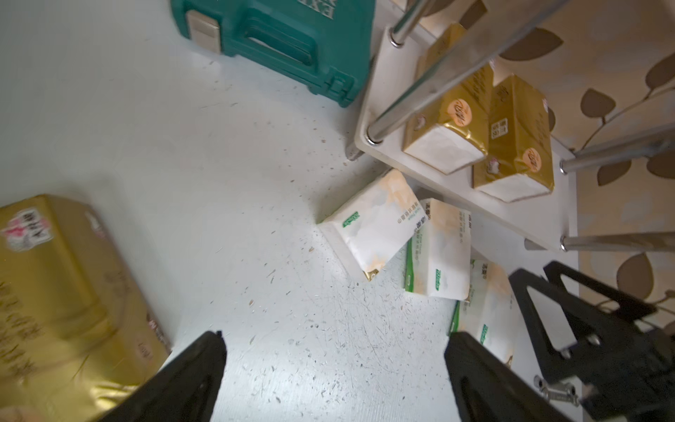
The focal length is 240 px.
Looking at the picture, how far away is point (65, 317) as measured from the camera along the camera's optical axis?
0.160 meters

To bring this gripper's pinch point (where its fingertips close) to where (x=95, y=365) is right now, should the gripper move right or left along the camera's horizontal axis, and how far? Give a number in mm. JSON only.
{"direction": "left", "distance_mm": 167}

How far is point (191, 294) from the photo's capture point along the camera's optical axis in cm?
25.6

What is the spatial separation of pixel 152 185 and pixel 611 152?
2.460 feet

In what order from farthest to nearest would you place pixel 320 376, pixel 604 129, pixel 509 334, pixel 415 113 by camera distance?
pixel 604 129 > pixel 509 334 > pixel 320 376 > pixel 415 113

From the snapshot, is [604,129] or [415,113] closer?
[415,113]

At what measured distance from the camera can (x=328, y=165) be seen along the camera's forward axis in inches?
13.70

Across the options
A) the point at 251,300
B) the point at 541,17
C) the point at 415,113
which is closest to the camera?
the point at 541,17

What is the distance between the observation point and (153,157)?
0.260 metres

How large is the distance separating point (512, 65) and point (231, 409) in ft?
2.565

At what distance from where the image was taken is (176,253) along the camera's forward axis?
0.256m

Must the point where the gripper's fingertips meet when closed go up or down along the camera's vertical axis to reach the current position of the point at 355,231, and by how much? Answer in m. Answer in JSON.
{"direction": "up", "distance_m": 0.027}

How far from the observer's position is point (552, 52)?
1.618ft

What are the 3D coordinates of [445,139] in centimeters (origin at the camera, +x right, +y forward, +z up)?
(12.9, 28.0, 8.0)

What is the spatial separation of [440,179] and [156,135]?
36.7 cm

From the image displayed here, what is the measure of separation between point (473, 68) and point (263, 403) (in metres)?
0.373

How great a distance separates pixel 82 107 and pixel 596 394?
509 mm

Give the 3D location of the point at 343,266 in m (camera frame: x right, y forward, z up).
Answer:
(0.010, 0.331, -0.074)

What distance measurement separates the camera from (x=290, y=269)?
303 mm

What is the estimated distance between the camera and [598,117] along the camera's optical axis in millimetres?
596

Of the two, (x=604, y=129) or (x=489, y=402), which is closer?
(x=489, y=402)

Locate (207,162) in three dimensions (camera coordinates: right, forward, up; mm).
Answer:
(-154, 281, 53)

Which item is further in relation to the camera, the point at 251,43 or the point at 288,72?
the point at 288,72

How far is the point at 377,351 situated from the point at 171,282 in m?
0.276

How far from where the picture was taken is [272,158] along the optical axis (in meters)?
0.314

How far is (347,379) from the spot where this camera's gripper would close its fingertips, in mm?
270

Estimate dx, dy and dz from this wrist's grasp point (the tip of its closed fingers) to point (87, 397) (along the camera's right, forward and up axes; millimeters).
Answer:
(-169, 64, -68)
